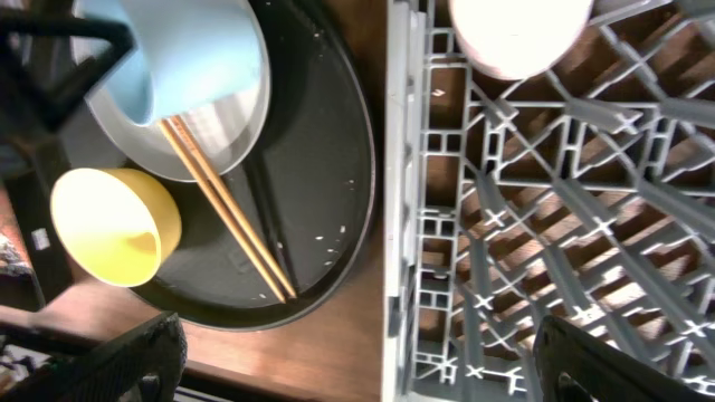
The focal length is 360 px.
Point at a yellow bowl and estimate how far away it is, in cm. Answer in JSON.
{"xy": [113, 207], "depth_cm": 37.9}
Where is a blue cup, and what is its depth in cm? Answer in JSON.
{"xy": [192, 63], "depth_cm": 22.9}
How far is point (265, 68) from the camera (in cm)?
27.9
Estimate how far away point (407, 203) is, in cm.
21.8
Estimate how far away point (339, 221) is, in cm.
32.2
